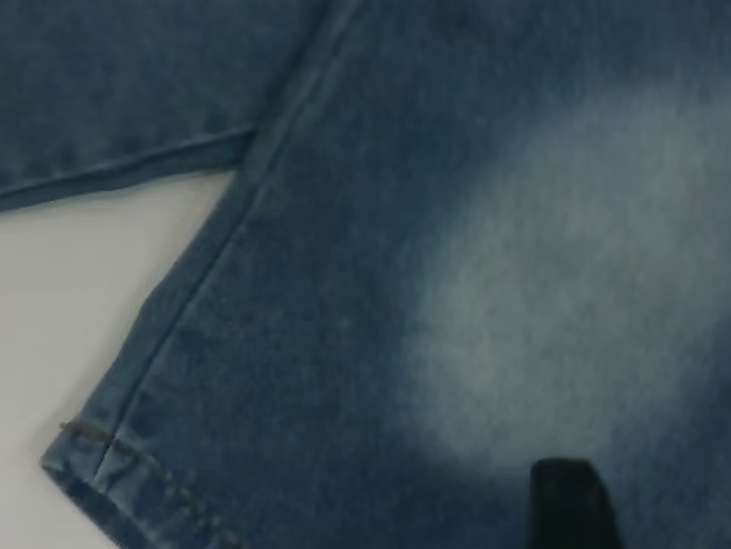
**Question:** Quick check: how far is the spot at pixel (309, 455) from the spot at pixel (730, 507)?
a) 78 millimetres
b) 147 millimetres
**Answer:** b

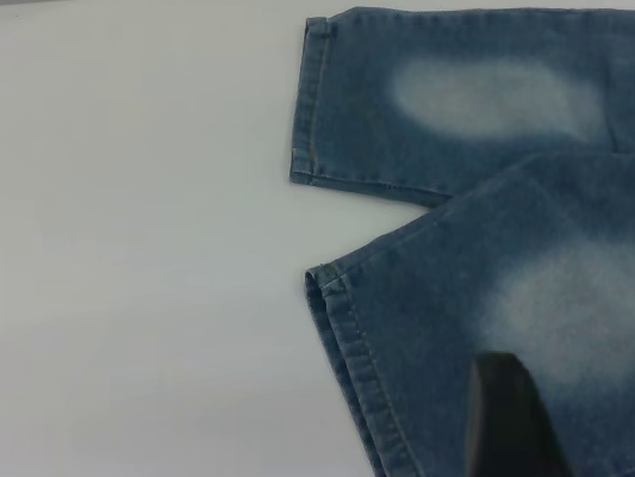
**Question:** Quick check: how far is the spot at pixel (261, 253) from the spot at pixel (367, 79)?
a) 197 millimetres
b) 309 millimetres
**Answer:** a

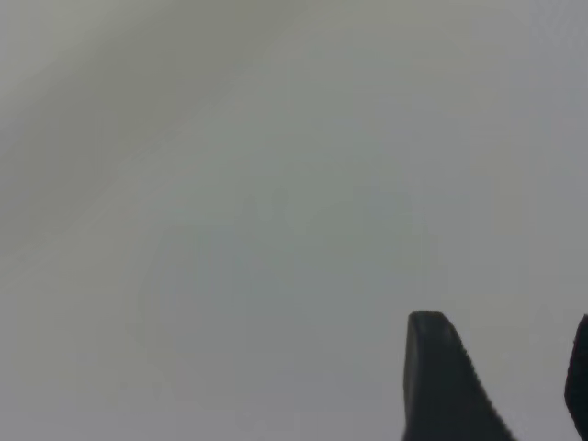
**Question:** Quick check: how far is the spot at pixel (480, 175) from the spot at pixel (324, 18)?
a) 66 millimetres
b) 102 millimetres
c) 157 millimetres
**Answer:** c

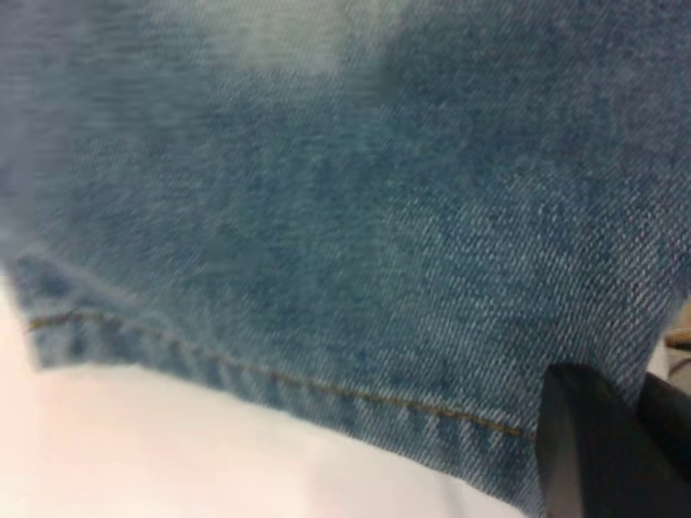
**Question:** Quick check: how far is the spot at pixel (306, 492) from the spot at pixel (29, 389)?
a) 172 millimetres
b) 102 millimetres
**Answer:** b

